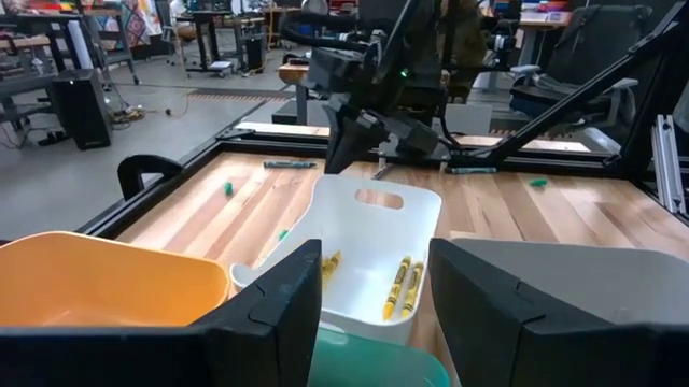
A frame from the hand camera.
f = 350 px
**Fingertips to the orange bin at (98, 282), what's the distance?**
The gap is 30.8 centimetres.

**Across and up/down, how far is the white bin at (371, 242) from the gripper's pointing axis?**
It's 1.9 centimetres right and 13.9 centimetres down in the gripper's frame.

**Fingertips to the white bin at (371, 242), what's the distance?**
The gap is 31.1 centimetres.

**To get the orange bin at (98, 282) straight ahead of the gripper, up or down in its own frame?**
It's down.

